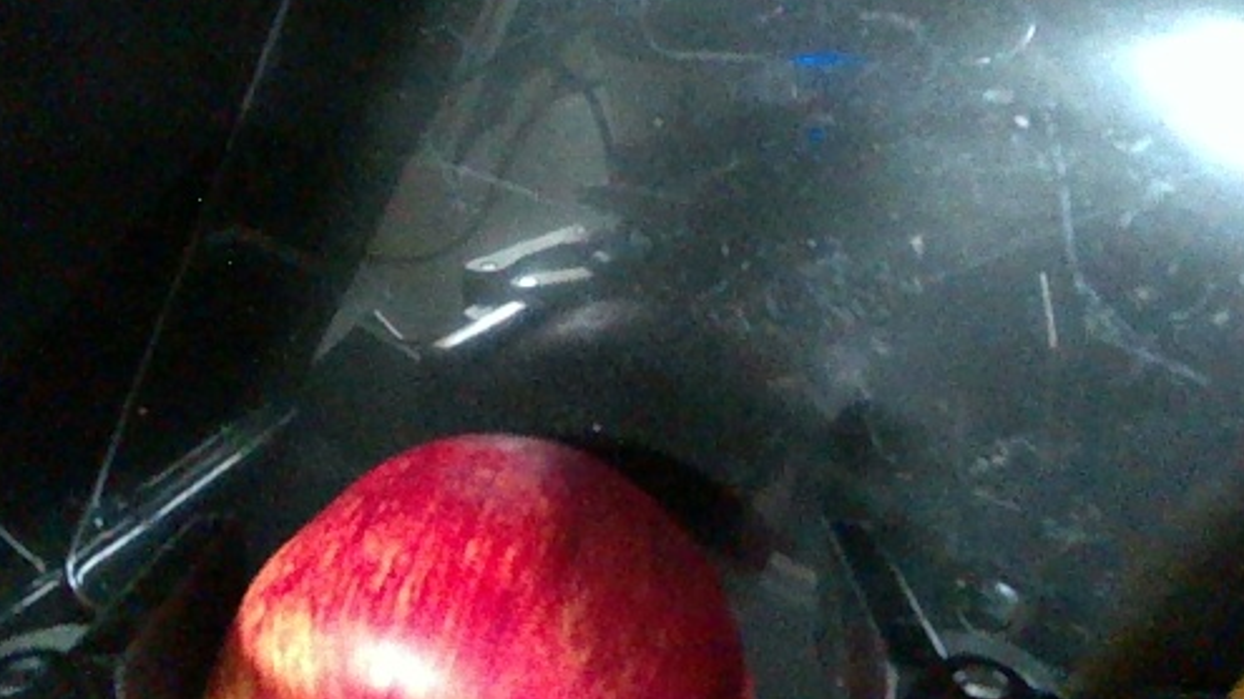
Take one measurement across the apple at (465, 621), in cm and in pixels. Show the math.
Actual size: about 6.7 cm
Endpoints: (237, 621), (732, 621)
Size in the image = 732 - 237 = 495 px
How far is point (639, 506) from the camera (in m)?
0.14
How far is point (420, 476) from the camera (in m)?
0.14
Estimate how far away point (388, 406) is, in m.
0.18
